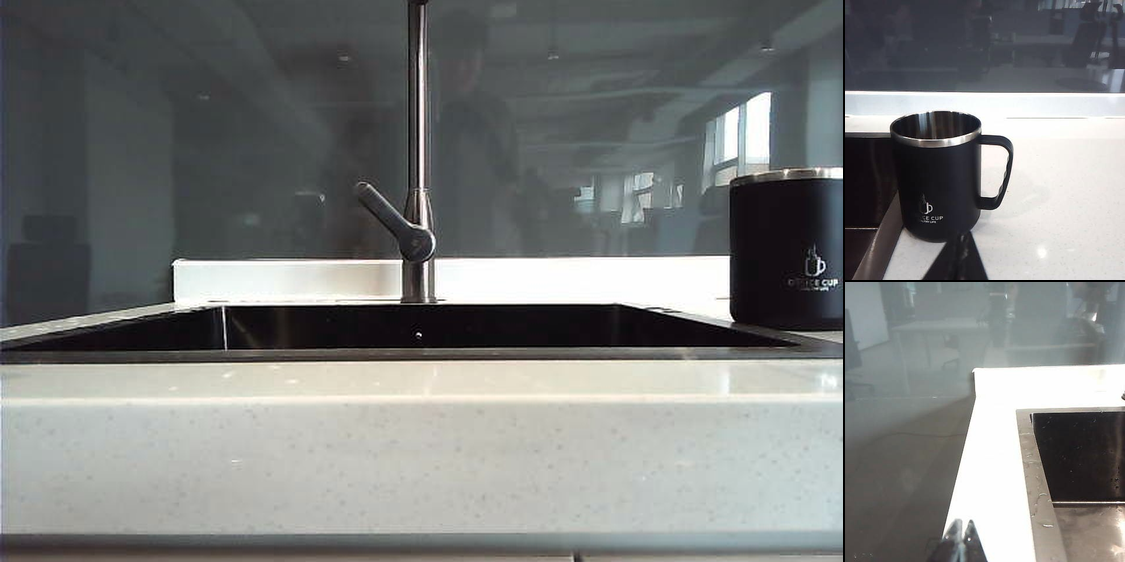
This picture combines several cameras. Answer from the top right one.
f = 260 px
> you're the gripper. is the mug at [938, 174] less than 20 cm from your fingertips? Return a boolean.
true
